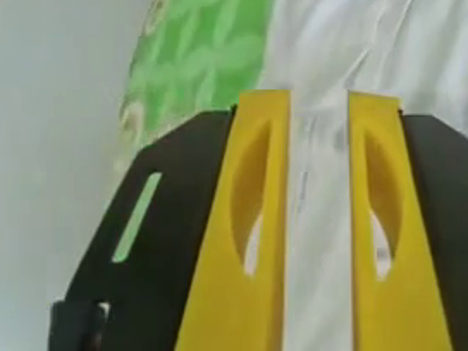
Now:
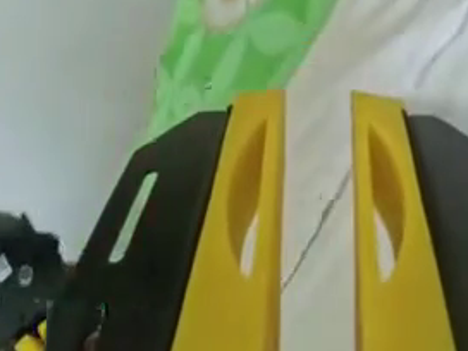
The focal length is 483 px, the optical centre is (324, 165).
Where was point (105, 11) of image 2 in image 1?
[54, 186]
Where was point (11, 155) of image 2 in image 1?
out of view
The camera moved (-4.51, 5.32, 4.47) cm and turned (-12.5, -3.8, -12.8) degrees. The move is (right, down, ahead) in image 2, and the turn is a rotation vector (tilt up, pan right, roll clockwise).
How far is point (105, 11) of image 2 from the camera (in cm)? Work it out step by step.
Match in image 1: (54, 186)
Lens distortion: too large to triangulate
Estimated depth ≈ 132.7 cm
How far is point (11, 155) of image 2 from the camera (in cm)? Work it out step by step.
Match in image 1: out of view, so can't triangulate
Estimated depth ≈ 123.4 cm
